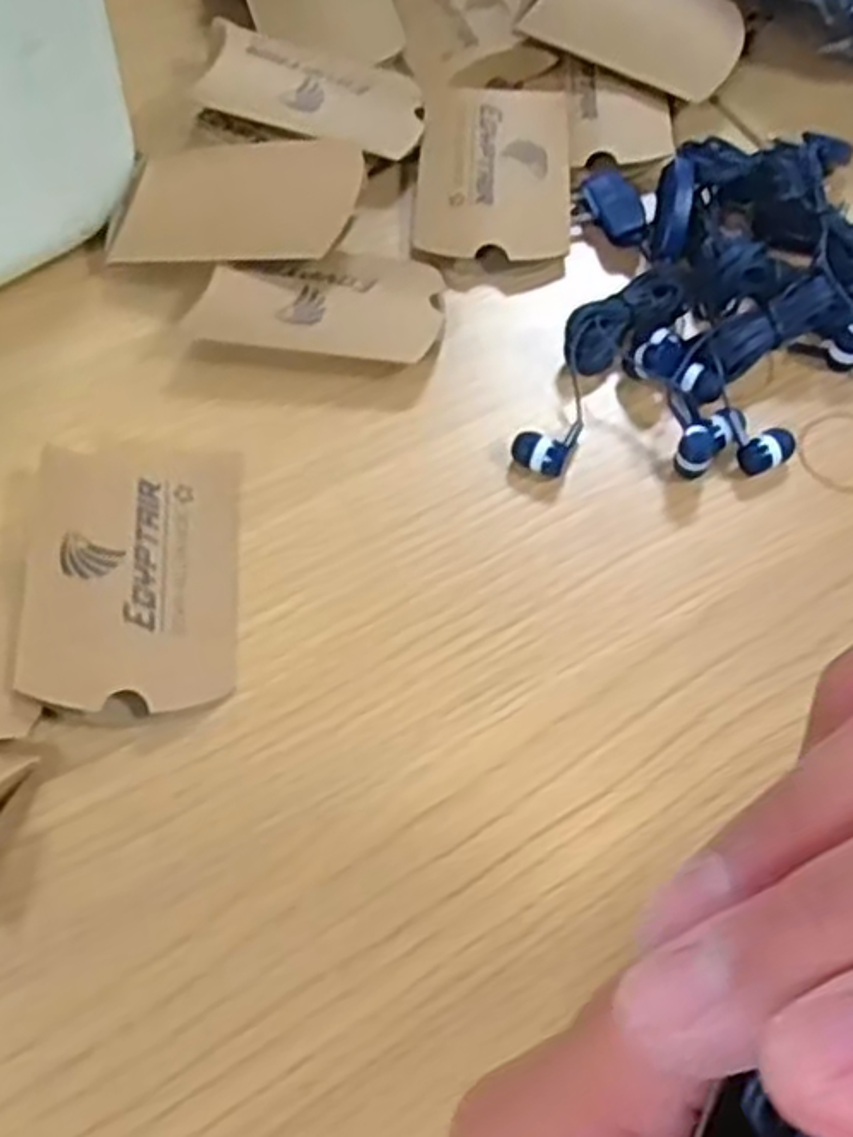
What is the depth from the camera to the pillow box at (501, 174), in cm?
40.8
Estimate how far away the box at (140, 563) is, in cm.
32.1
